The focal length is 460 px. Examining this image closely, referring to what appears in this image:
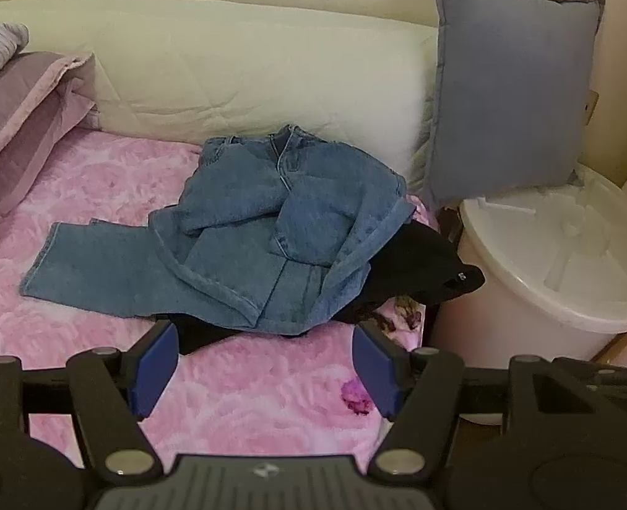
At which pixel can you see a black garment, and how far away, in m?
(423, 256), 0.650 m

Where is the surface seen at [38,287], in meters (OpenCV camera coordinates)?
(-0.426, 0.055, 0.642)

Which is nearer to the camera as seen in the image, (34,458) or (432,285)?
(34,458)

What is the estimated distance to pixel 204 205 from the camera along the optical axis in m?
0.680

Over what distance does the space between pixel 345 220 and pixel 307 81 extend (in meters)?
0.300

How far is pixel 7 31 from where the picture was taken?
70.4cm

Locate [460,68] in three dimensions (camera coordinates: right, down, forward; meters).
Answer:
(0.247, -0.304, 0.708)

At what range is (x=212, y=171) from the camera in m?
0.748

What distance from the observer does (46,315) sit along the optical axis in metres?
0.612

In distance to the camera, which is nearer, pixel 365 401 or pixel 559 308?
pixel 365 401

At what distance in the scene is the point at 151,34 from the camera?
2.648ft

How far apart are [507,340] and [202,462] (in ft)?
2.759

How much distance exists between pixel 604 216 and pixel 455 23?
0.510 m

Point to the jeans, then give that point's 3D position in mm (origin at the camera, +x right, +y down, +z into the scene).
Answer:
(249, 231), at (-91, -33, 663)

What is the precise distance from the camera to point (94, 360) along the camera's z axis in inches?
3.74

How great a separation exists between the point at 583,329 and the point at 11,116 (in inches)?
41.91

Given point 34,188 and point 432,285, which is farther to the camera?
point 34,188

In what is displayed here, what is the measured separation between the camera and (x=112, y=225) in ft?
2.435

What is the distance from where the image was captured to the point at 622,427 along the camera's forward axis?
0.219 ft
